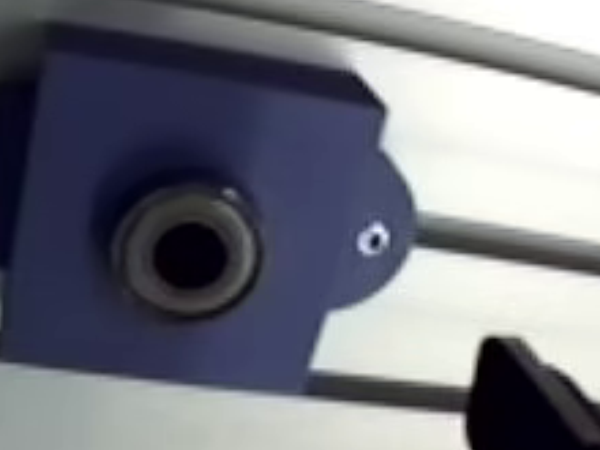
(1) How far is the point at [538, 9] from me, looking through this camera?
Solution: 250 millimetres
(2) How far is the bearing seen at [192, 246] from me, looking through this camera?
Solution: 227 millimetres
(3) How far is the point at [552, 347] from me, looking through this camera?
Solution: 297 millimetres
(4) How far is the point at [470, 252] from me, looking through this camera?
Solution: 279 millimetres
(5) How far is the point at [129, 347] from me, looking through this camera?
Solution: 238 millimetres
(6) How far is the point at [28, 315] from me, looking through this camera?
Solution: 229 millimetres
